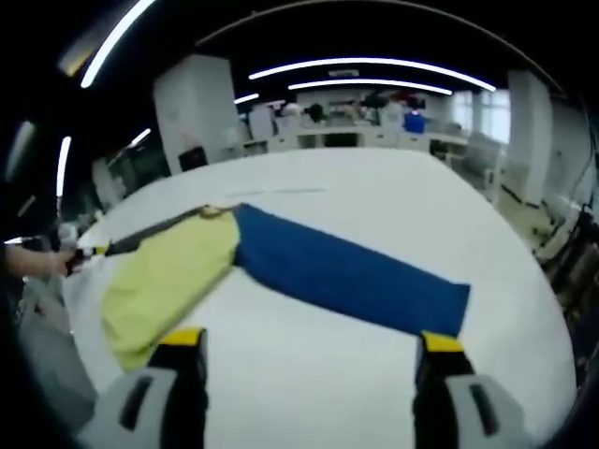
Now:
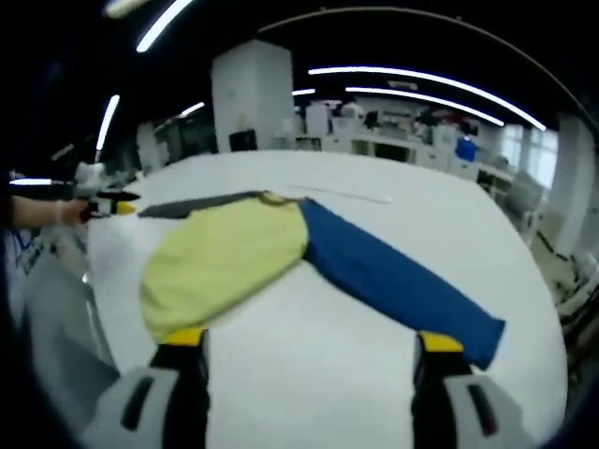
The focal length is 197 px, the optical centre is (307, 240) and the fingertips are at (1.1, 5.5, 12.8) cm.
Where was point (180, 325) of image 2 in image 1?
[134, 348]
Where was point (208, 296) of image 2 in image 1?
[154, 318]
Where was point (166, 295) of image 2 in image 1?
[120, 323]
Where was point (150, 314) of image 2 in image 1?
[111, 342]
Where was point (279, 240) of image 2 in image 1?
[212, 252]
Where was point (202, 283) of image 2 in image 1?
[149, 307]
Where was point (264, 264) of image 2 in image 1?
[199, 277]
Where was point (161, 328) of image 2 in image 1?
[121, 354]
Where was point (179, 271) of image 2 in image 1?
[130, 300]
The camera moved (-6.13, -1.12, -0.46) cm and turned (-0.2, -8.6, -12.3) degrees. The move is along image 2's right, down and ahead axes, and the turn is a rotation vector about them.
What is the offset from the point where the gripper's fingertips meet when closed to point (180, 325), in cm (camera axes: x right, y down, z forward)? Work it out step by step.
Same point in image 1: (134, 348)
Lens distortion: too large to triangulate
Depth by eye ≈ 17.0 cm
Right of the camera ≈ -14.2 cm
Down from the camera ≈ 9.4 cm
From the fingertips = (right, down, depth) - fingertips = (-14.2, 9.4, 17.0) - (1.1, 5.5, 12.8) = (-15.3, 3.9, 4.2) cm
Would the fingertips close on that exact spot? no
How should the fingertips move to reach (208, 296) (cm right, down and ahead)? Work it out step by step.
Same point in image 1: (154, 318)
Lens distortion: too large to triangulate
Depth by eye ≈ 21.7 cm
Right of the camera ≈ -12.5 cm
Down from the camera ≈ 7.0 cm
From the fingertips = (right, down, depth) - fingertips = (-12.5, 7.0, 21.7) - (1.1, 5.5, 12.8) = (-13.6, 1.5, 8.9) cm
Would the fingertips close on that exact spot? no
